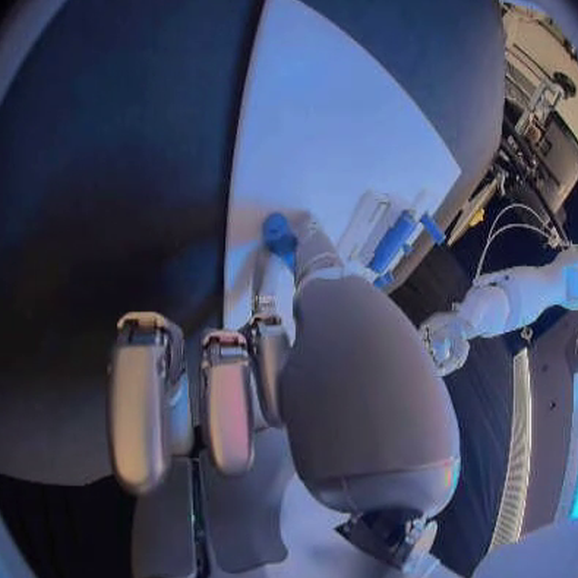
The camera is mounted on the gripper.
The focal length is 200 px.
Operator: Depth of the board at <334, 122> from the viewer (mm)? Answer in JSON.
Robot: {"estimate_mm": 87}
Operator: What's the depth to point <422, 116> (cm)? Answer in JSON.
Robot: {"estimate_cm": 11.4}
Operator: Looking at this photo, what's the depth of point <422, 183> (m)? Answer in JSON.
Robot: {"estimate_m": 0.189}
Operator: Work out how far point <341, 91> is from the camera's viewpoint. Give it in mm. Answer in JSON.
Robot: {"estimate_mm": 76}
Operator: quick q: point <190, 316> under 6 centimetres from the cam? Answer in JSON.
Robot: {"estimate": false}
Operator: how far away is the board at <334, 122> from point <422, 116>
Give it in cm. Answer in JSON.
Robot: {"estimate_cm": 9.7}
